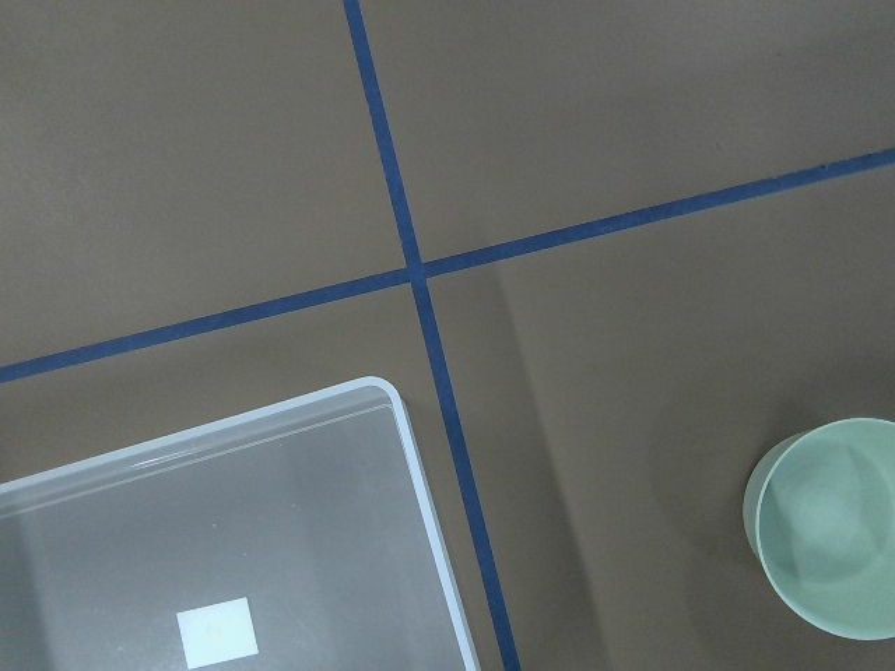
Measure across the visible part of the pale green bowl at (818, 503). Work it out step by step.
Physical size: about 11.4 cm
Opposite edges: (818, 428), (818, 626)
Size in pixels = 626 - 428 = 198 px
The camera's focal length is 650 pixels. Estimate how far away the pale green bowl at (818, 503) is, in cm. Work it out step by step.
Distance = focal length * physical size / size in pixels = 650 * 11.4 / 198 = 37.4 cm
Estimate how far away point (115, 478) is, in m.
0.41
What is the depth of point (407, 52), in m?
0.42
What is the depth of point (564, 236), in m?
0.41
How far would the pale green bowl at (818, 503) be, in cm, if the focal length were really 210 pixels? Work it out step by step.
Distance = focal length * physical size / size in pixels = 210 * 11.4 / 198 = 12.1 cm
